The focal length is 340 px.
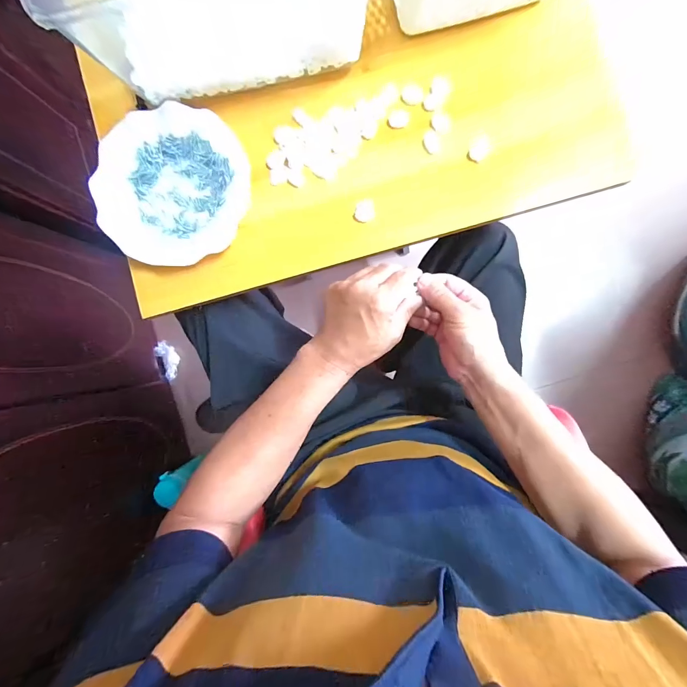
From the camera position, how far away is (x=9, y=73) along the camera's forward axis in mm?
615

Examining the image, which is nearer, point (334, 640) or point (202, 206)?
point (334, 640)

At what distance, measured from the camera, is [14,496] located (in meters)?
0.494

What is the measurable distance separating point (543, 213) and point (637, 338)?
421 mm

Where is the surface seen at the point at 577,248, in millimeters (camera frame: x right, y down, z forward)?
(647, -263, 929)

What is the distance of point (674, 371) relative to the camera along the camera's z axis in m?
0.854

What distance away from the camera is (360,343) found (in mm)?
327

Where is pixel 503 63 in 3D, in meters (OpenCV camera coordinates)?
(0.178, -0.312, 0.375)

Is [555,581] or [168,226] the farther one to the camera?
[168,226]

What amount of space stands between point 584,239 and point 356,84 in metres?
0.824

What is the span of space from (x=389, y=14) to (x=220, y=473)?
550mm

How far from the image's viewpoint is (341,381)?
1.150ft

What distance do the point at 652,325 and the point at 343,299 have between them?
97.5 centimetres

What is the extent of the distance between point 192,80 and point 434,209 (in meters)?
0.316

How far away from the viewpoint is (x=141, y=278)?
1.330 ft

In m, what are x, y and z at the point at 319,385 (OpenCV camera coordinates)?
(-0.025, 0.043, 0.344)

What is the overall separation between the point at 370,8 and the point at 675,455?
0.946 metres

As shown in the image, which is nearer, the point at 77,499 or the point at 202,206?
the point at 202,206

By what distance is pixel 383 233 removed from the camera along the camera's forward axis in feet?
1.314

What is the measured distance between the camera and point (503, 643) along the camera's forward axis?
0.181 metres

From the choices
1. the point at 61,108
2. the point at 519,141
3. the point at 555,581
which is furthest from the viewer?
the point at 61,108

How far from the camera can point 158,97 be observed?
0.385 m

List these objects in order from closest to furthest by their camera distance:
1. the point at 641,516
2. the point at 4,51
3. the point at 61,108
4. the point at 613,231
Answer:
the point at 641,516, the point at 4,51, the point at 61,108, the point at 613,231
